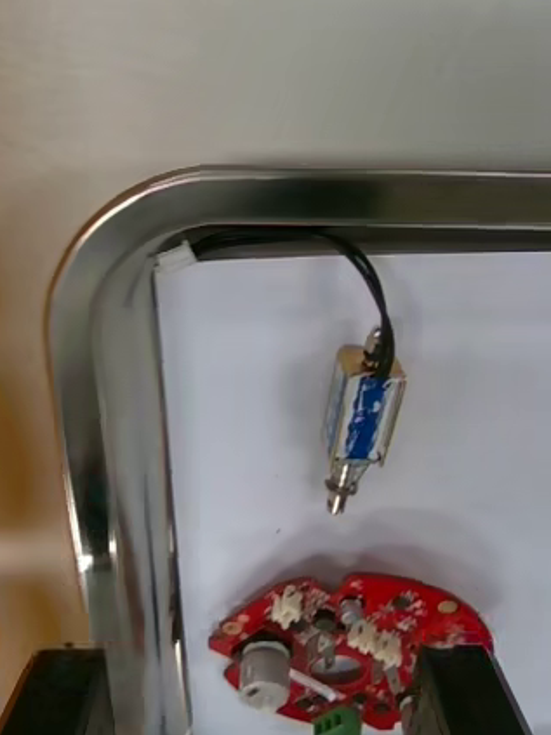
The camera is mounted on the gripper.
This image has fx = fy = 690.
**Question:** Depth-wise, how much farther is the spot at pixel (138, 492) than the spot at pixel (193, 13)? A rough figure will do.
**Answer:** Around 0.04 m deeper.

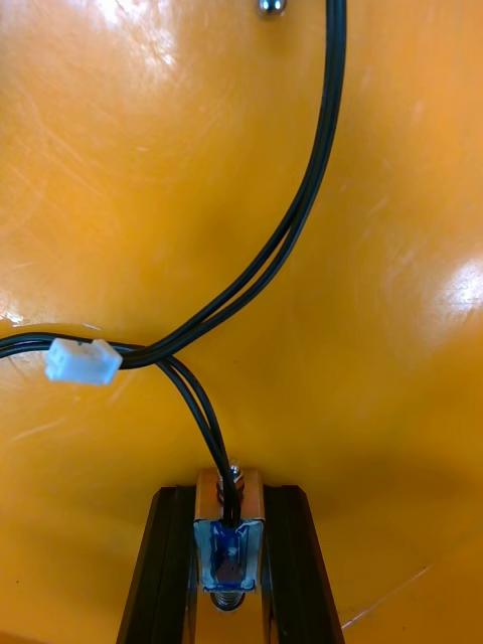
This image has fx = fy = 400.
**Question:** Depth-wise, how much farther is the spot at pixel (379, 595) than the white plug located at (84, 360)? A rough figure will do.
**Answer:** Around 0.07 m deeper.

